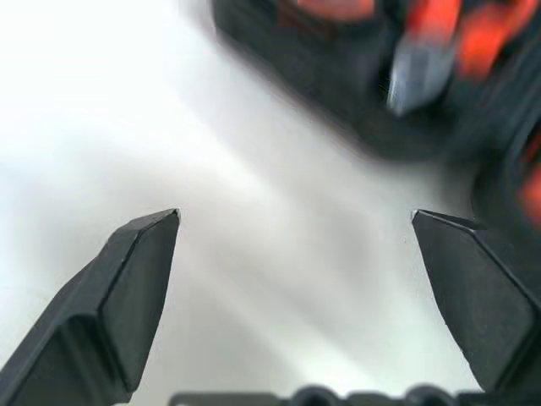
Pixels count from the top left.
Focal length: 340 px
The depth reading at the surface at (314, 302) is 5 inches.
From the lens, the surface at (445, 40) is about 5 inches away.
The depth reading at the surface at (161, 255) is 3 inches.
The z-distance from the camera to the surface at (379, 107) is 5 inches.
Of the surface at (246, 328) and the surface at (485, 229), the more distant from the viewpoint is the surface at (246, 328).
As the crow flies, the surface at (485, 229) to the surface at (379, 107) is 3 inches.
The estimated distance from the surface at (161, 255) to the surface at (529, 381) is 3 inches.
